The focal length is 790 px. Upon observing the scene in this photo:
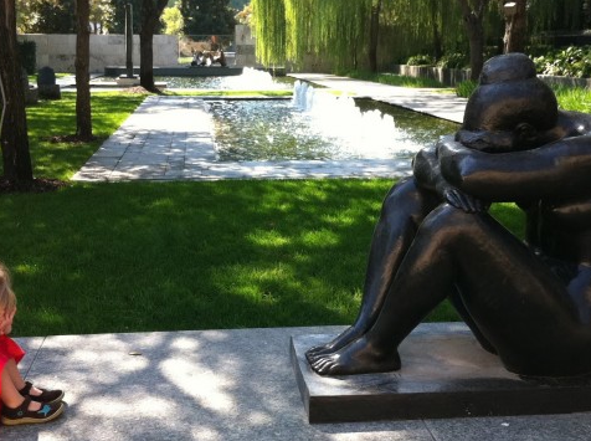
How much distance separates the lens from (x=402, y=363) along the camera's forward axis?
134 inches

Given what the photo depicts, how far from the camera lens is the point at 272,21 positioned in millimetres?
36956

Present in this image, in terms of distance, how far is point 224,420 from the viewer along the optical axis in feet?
10.4

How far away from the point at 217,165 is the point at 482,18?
17.6 meters

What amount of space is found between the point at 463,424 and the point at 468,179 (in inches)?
38.2

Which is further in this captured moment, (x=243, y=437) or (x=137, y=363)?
(x=137, y=363)

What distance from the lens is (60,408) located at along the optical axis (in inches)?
126

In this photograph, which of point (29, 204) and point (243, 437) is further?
point (29, 204)

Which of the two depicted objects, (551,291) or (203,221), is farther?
(203,221)

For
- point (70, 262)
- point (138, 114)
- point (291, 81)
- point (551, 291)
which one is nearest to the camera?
point (551, 291)

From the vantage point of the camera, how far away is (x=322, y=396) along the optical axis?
306 cm

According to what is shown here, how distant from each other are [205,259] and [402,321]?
3.46 m

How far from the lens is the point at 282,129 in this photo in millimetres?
16882

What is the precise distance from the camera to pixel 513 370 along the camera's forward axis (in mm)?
3226

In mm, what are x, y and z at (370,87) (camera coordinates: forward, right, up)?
(30335, 2882, 5099)

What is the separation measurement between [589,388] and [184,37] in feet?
178

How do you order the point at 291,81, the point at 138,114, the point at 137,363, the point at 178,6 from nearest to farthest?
the point at 137,363 → the point at 138,114 → the point at 291,81 → the point at 178,6

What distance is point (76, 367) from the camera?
3.82 m

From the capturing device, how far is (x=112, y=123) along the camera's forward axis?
54.2 feet

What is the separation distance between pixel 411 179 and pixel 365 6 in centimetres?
3227

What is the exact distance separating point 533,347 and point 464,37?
33130 mm

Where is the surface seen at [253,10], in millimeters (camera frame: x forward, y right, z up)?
(37303, -1967, 9902)

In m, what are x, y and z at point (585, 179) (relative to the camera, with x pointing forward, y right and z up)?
(2.89, 1.06, 0.15)
